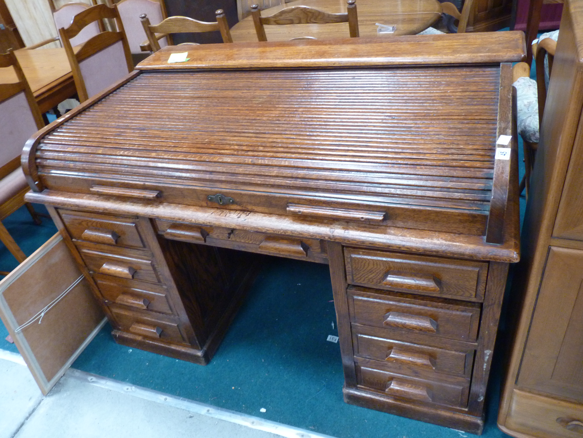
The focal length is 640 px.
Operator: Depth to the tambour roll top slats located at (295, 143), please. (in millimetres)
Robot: 1944 mm
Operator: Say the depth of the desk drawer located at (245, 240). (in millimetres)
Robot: 2058 mm
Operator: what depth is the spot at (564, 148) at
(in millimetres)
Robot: 1537 mm
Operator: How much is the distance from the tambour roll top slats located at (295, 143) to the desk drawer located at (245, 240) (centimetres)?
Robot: 35.5 cm
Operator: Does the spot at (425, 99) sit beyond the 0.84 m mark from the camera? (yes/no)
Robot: yes
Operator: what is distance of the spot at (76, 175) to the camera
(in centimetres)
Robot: 213.1 cm
